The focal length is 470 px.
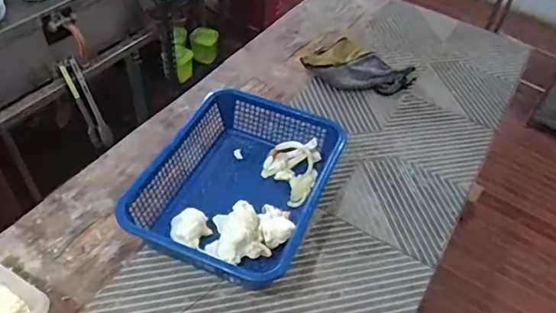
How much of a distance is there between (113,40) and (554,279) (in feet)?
6.287

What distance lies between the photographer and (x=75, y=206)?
30.05 inches

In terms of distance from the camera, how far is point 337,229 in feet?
2.486

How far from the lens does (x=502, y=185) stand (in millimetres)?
2177

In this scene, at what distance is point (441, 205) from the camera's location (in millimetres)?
829

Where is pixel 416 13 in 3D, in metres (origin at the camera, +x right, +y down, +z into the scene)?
(0.357, -0.367, 1.208)

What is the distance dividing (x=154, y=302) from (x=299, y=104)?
19.57 inches

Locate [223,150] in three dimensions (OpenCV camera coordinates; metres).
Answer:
(-0.099, -0.011, 0.852)

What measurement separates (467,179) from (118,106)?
1.534m

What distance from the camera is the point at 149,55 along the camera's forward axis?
5.271ft

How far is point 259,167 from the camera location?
0.835 meters

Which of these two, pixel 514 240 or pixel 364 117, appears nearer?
pixel 364 117

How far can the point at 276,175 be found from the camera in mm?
808

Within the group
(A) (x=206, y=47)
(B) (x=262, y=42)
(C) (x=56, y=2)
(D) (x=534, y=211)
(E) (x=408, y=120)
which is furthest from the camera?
(D) (x=534, y=211)

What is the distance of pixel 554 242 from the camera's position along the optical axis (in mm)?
2024

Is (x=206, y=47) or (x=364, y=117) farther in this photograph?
(x=206, y=47)

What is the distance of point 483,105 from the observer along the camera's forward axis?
0.984 m

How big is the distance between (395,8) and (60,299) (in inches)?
40.07

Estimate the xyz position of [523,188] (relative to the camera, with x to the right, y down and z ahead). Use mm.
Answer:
(1154, 149, 2155)

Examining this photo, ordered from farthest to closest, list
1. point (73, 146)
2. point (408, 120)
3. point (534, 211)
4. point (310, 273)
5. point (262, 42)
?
point (534, 211), point (73, 146), point (262, 42), point (408, 120), point (310, 273)

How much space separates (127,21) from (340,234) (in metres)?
1.176

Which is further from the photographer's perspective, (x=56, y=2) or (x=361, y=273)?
(x=56, y=2)

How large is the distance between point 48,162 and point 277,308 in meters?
1.141
